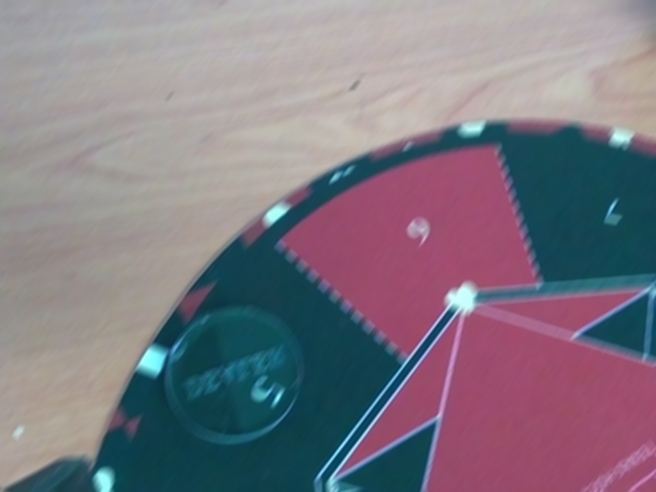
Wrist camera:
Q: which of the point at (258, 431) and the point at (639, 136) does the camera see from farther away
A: point at (639, 136)
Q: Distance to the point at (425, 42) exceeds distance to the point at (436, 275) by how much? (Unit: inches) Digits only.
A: 2.6
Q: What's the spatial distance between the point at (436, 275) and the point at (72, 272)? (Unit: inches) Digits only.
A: 7.1
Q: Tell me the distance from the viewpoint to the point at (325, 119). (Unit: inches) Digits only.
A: 13.8
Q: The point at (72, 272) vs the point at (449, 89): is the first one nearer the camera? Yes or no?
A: Yes
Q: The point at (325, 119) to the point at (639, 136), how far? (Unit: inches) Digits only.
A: 7.7
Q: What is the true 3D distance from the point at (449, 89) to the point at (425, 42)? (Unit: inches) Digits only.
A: 1.4
